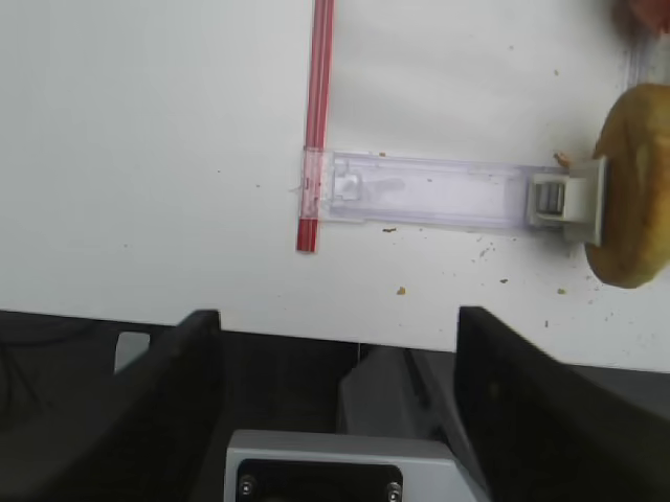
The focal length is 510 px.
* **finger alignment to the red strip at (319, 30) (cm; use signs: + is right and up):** (-0.8, +6.7)
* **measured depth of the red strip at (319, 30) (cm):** 27.2
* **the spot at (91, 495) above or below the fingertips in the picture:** below
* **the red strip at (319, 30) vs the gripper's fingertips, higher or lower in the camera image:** higher
